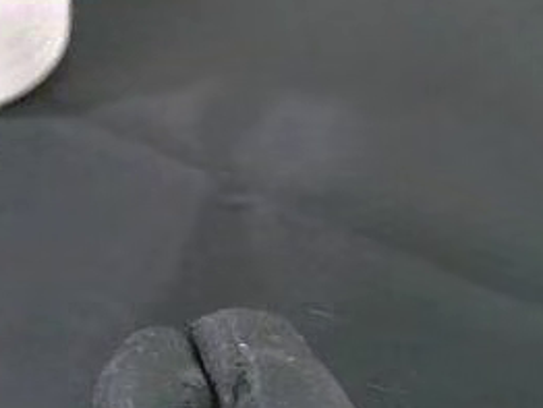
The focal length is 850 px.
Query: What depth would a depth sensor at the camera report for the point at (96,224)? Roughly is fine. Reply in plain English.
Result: I'd estimate 20 centimeters.
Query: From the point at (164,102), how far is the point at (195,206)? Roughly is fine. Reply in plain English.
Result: They're about 3 centimeters apart.
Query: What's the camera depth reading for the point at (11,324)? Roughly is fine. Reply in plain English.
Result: Its depth is about 18 centimeters.
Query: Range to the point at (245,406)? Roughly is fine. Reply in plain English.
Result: 7 centimeters or so.
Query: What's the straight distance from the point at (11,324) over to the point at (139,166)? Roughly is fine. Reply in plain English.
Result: About 5 centimeters, straight-line.
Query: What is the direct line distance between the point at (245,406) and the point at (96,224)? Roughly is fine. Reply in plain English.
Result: Roughly 13 centimeters in a straight line.
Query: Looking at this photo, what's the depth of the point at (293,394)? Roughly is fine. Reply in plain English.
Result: Its depth is about 8 centimeters.
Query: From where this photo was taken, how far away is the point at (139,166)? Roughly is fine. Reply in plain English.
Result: Roughly 21 centimeters from the viewpoint.
